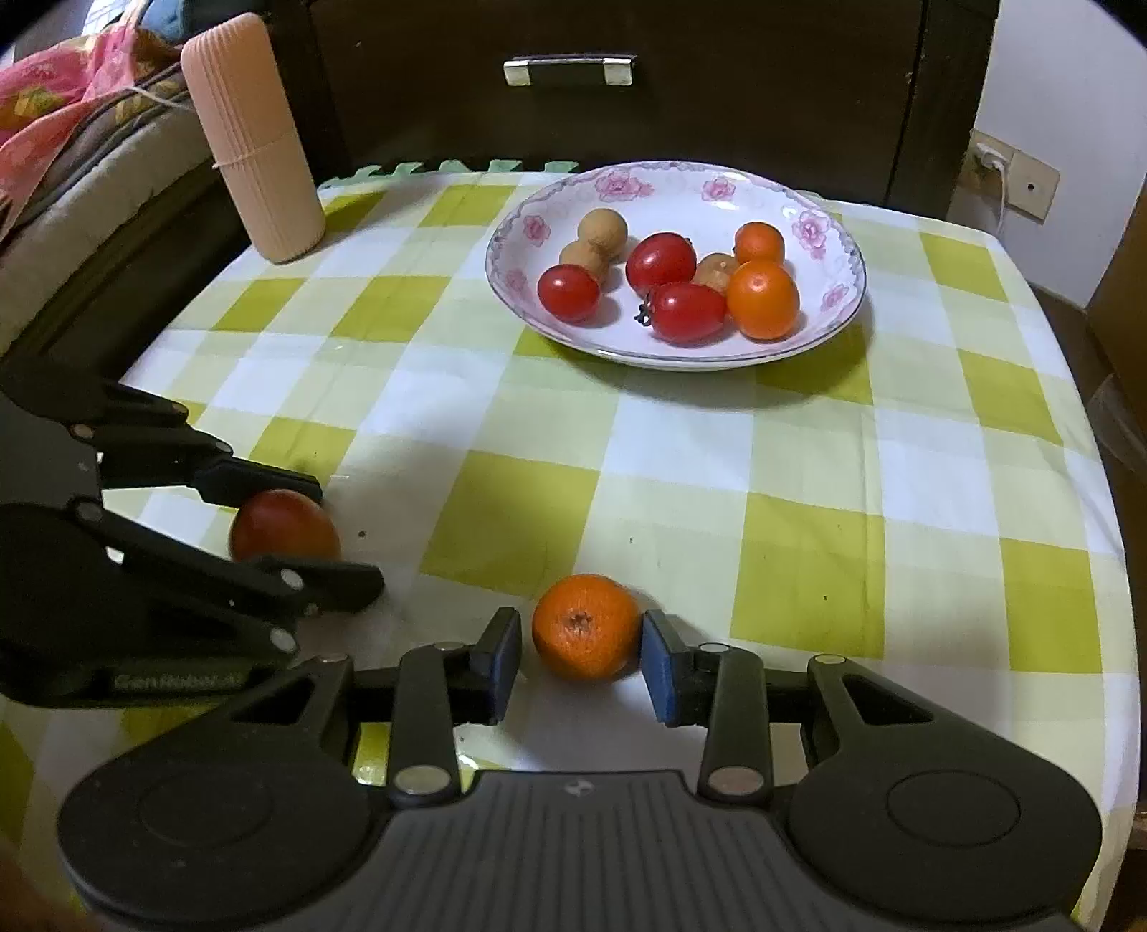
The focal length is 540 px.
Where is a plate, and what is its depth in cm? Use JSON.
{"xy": [699, 202], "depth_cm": 28.0}
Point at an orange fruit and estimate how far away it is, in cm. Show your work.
Position in the image: (587, 622)
Opposite edges: (586, 574), (586, 679)
Apparent span = 679 − 574 = 105 px
Physical span ≈ 2.8 cm
Distance = focal length × physical span ÷ apparent span = 540 × 2.8 ÷ 105 = 14.4 cm
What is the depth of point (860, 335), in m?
0.232
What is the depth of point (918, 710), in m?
0.066
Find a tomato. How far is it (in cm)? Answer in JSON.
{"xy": [567, 289], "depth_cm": 22.2}
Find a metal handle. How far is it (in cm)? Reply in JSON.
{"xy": [527, 69], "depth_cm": 27.7}
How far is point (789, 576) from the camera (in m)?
0.176
